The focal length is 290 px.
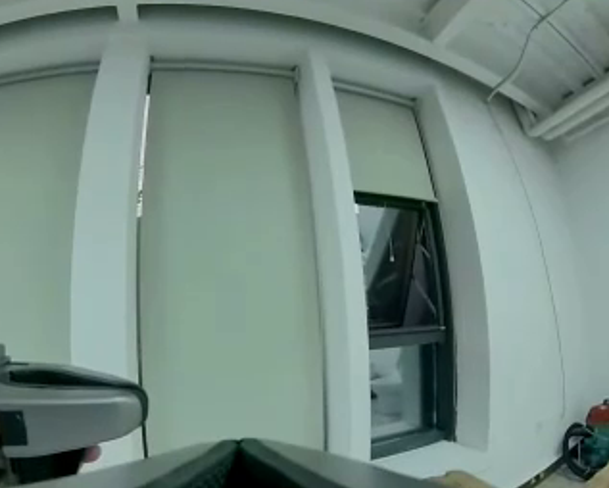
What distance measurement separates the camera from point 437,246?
1699 mm

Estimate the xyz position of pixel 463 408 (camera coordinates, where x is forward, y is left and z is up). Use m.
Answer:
(1.395, -0.913, -0.857)

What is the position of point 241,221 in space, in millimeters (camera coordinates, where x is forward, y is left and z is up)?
(1231, 268, 98)

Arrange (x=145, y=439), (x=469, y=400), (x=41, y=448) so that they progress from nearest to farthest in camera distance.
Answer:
(x=41, y=448) → (x=145, y=439) → (x=469, y=400)

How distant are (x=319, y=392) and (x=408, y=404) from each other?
80.9cm

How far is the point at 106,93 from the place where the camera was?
1.016 metres

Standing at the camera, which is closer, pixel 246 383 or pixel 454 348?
pixel 246 383

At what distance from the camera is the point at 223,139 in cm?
131.5

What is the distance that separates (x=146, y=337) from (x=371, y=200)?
129.3 cm

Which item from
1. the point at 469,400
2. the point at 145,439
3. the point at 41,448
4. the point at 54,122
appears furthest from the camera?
the point at 469,400

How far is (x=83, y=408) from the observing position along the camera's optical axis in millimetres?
111

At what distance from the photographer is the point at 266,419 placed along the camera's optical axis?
40.97 inches

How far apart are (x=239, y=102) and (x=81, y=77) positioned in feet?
2.740

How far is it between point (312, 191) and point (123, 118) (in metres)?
0.876

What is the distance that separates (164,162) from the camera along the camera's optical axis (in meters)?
1.180

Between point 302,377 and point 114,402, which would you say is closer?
point 114,402

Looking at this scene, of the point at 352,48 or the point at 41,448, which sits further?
the point at 352,48

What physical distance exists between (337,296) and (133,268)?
2.627 feet

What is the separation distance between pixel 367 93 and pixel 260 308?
144.7 cm

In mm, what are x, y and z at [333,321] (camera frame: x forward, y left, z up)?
(1167, -123, -314)

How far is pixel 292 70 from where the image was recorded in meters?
1.555

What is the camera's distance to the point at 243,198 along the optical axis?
4.145ft

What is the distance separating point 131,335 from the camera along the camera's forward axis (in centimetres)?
86.8
